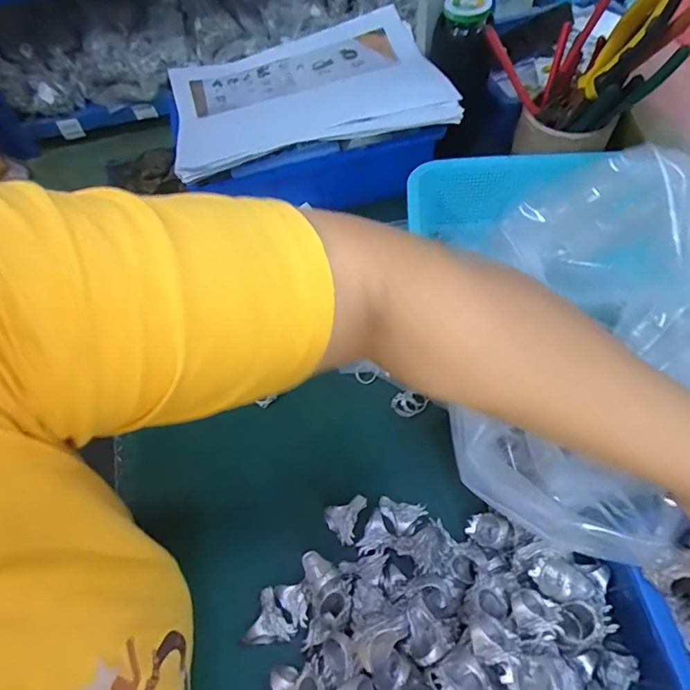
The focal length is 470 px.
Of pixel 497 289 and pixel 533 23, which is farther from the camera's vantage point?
pixel 533 23

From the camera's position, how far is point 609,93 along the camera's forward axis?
0.453 meters

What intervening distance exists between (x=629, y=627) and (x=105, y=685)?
33.1 cm

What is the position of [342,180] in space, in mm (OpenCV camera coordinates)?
(-3, -198, 573)

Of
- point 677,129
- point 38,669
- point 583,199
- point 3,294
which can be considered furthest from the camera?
point 677,129

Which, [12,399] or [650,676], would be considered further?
[650,676]

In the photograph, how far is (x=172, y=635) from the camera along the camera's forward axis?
257 mm

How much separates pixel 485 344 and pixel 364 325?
0.066m

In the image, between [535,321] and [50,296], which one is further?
[535,321]

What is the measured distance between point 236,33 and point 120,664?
112.30 inches

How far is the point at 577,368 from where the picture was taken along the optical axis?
24.5 cm

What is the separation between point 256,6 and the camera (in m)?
2.180

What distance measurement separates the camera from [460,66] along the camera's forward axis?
0.540 m

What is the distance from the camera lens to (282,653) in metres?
0.356

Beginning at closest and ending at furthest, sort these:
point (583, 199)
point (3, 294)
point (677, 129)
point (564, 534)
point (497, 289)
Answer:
point (3, 294)
point (497, 289)
point (583, 199)
point (564, 534)
point (677, 129)

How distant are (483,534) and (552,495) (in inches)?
3.05

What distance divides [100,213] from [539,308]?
198 mm

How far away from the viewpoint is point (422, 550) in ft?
1.143

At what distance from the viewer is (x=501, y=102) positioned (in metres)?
0.561

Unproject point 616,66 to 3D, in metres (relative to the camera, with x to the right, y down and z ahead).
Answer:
(0.259, -0.265, 0.453)

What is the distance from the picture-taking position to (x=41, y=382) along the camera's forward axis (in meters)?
0.156

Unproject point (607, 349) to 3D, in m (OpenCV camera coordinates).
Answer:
(0.132, 0.002, 0.239)

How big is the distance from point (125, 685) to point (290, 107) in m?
0.615
